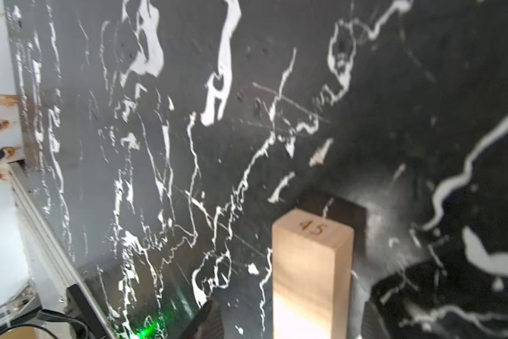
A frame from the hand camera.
Checking: how far is the single tan block from my camera right now? (Unit: cm) Round it. Answer: 9 cm
